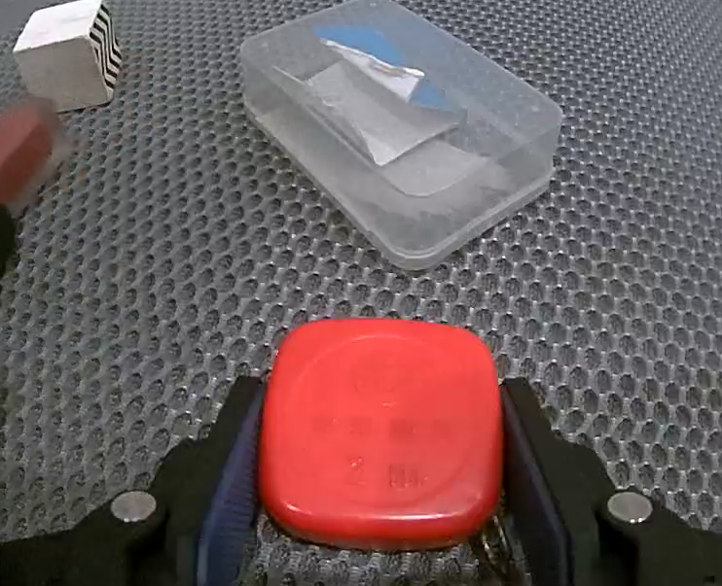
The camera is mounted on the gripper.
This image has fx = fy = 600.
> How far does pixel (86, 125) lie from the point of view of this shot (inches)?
8.4 in.
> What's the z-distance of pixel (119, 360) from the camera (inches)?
6.2 in.
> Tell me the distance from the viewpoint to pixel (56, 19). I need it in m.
0.202 m.
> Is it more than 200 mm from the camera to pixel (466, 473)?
No.
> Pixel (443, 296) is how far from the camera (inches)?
6.5 in.
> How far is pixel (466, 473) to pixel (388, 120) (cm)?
10.7 cm.
